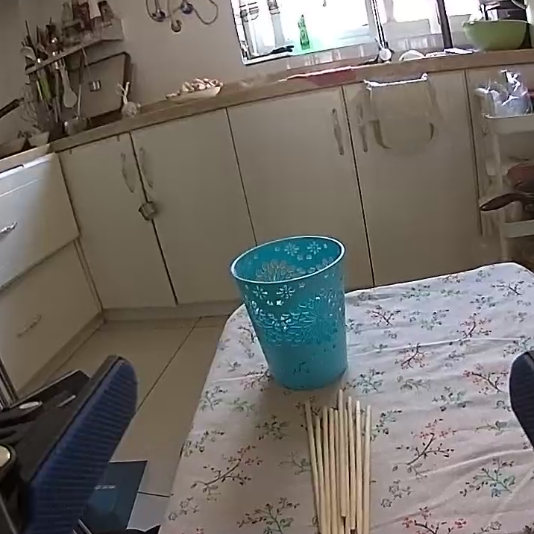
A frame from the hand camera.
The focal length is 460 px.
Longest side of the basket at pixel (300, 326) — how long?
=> 19.4 cm
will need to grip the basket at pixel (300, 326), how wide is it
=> 11.0 cm
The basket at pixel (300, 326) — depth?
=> 50.5 cm
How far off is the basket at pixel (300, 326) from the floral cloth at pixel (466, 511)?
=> 26.7 cm
